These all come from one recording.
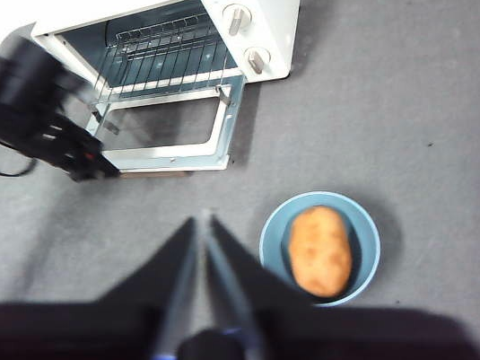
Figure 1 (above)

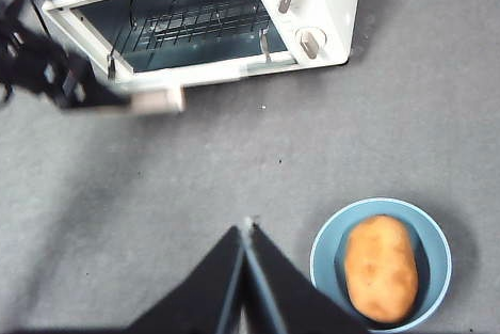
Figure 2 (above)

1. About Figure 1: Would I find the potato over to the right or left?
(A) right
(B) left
(A)
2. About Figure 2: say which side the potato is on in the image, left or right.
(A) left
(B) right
(B)
